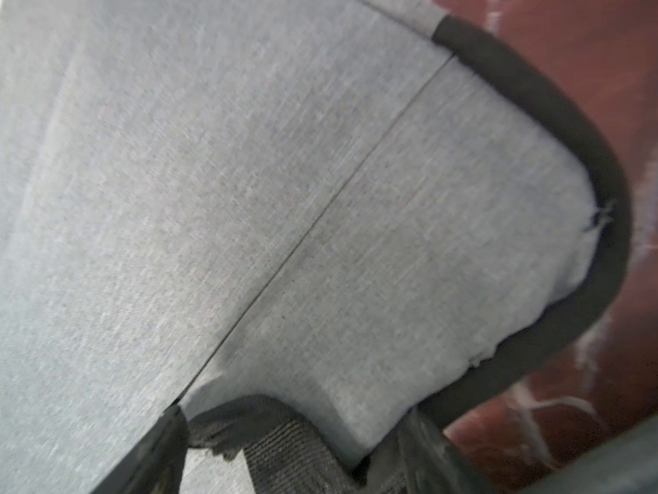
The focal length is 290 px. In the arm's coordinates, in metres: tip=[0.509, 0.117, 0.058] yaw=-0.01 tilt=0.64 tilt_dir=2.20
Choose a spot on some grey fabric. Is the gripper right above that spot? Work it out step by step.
Grey fabric: pixel (623, 486)
Where the gripper would land: (300, 413)
Gap right in the image ≈ 0.084 m
Gap up in the image ≈ -0.003 m
Image right, in the arm's axes = (cos(yaw), sin(yaw)) = (cos(-0.01), sin(-0.01)) = (1.000, -0.010)
Image up, in the arm's axes = (-sin(yaw), cos(yaw)) = (0.010, 1.000)
Move = gap right × image right + gap up × image up = 0.084 × (1.000, -0.010) + (-0.003) × (0.010, 1.000) = (0.084, -0.004) m
New position = tip + move = (0.509, 0.117) + (0.084, -0.004) = (0.593, 0.113) m
Length of the move = √(0.084² + (-0.004)²) = 0.084 m
Lined up (within 0.02 m)? 0.084 ≥ 0.02, so no
